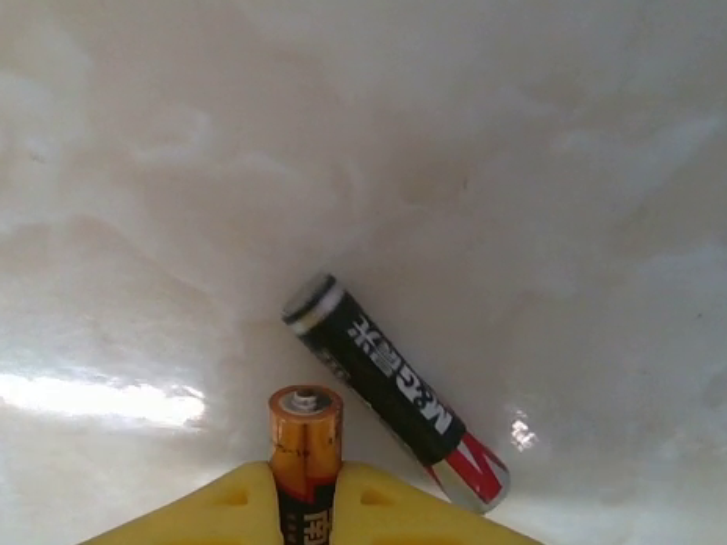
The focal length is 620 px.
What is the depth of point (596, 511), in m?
0.10
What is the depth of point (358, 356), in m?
0.09
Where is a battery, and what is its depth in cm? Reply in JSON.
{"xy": [323, 314], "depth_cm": 8.6}
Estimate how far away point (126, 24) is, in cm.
8.6
